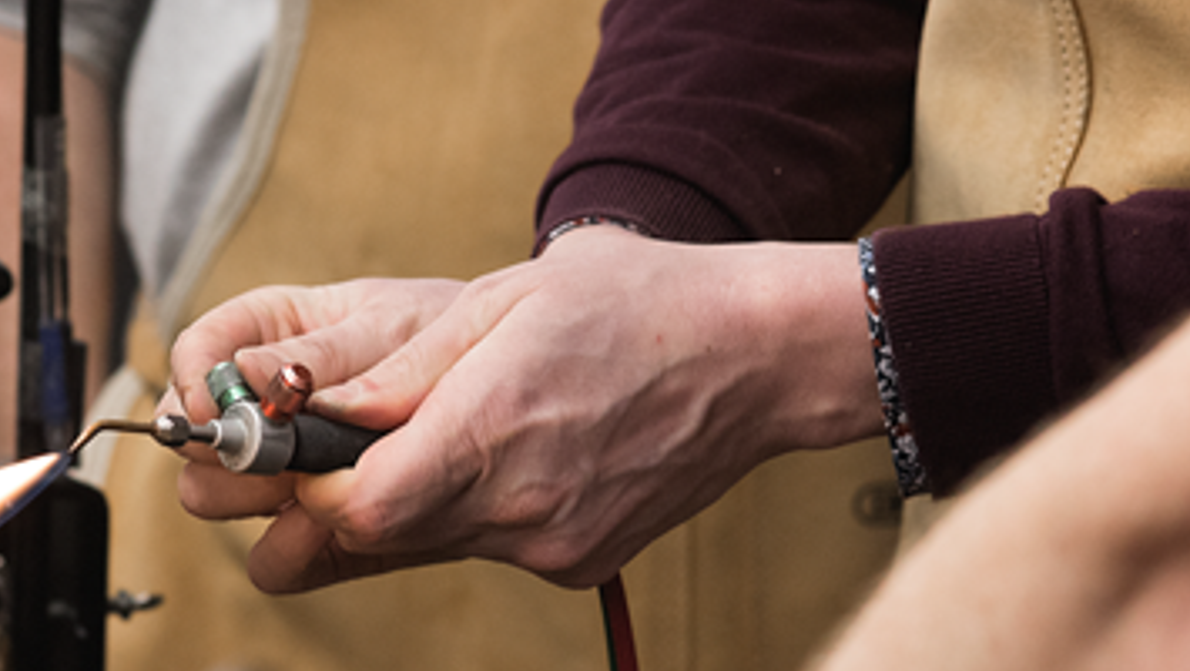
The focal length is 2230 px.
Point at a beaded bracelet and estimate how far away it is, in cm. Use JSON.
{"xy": [889, 384], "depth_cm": 56.2}
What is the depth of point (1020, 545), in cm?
35.9
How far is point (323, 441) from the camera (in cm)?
53.4
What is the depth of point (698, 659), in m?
0.768
